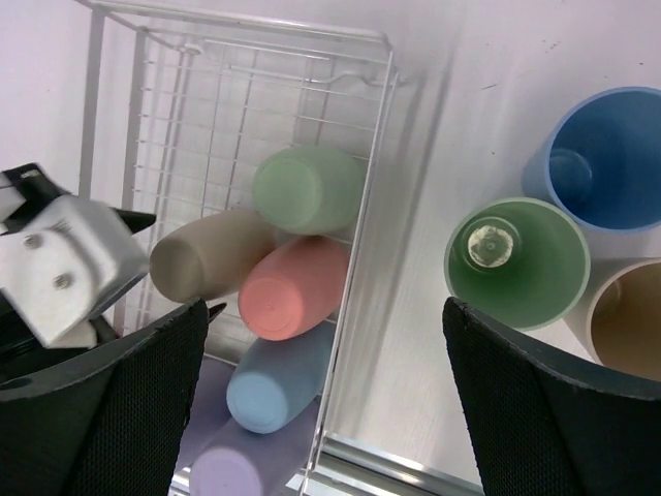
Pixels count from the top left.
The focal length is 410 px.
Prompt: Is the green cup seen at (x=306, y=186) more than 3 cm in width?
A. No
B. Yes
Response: B.

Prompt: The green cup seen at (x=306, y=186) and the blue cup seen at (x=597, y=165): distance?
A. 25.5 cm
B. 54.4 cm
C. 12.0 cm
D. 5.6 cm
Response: A.

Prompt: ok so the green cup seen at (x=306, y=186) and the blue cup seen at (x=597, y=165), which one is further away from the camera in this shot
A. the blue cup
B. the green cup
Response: A.

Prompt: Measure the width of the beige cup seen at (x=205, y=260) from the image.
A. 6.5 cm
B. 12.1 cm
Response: A.

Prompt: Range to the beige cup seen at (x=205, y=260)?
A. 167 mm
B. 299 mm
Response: B.

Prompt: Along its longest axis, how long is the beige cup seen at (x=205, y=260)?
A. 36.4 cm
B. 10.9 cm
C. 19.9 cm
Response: B.

